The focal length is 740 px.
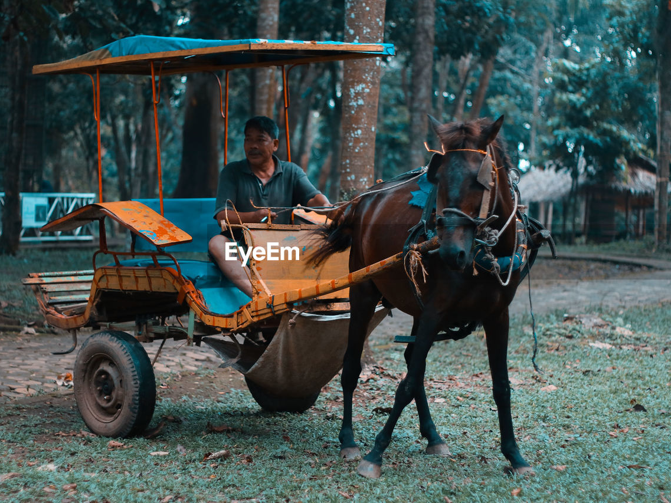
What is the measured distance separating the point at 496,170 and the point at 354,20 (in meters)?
4.22

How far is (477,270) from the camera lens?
4.09 metres

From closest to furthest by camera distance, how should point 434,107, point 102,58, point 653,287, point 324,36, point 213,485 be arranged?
point 213,485, point 102,58, point 653,287, point 324,36, point 434,107

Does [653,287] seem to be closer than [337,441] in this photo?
No

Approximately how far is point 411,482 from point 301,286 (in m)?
1.74

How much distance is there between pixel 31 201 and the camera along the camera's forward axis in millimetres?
20408

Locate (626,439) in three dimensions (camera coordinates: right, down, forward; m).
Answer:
(2.03, 1.31, 5.18)

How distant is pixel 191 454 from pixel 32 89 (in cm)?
1745

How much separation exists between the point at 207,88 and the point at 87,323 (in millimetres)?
11051

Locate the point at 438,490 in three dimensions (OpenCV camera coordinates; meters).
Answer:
(0.57, 1.32, 4.07)

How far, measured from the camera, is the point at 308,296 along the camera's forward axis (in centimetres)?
455

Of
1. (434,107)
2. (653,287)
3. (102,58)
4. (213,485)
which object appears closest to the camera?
(213,485)

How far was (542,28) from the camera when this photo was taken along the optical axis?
89.1ft

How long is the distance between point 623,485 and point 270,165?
3.43 m

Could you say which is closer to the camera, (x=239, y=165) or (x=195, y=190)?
(x=239, y=165)

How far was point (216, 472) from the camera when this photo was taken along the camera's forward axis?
4.41m

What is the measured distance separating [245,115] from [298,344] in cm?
2545

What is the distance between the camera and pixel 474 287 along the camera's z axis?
4.18m

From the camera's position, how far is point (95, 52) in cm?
532

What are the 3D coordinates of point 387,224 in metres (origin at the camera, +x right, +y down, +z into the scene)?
(0.34, -0.18, 4.85)

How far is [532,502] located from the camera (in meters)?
3.88

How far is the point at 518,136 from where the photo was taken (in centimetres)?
3695

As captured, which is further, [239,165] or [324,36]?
[324,36]
